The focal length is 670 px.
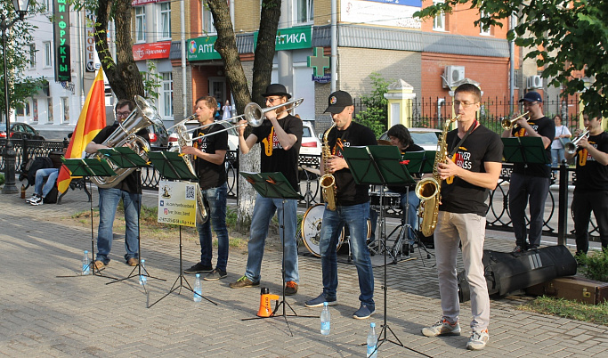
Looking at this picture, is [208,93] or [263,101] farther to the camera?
[208,93]

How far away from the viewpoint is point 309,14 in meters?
29.4

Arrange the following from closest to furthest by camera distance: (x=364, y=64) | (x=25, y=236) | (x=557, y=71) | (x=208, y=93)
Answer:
(x=557, y=71)
(x=25, y=236)
(x=364, y=64)
(x=208, y=93)

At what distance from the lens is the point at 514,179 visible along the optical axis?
29.2 feet

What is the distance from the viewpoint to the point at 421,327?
20.2 feet

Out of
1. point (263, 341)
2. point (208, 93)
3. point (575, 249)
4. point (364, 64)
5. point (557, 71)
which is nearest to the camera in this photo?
point (263, 341)

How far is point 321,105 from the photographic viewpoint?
1127 inches

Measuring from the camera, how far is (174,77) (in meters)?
36.1

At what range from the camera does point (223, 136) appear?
7.85 meters

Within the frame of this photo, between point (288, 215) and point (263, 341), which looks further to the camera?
point (288, 215)

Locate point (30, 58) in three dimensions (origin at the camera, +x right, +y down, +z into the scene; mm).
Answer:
(-19123, -8440, 46938)

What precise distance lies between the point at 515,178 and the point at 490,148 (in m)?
3.66

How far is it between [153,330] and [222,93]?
31.5 meters

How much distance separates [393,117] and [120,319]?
2207 cm

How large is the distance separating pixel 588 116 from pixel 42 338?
5768 millimetres

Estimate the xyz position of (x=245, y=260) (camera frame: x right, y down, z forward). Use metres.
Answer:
(-0.80, 1.11, 9.16)

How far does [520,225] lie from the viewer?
896 cm

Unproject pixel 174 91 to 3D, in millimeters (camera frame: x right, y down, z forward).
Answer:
(-7017, -4734, 36219)

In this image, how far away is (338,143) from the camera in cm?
647

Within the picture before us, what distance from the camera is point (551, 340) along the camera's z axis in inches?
226

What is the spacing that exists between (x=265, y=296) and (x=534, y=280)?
2748 mm

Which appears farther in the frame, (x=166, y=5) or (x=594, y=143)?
(x=166, y=5)

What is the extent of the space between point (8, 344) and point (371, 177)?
345 centimetres
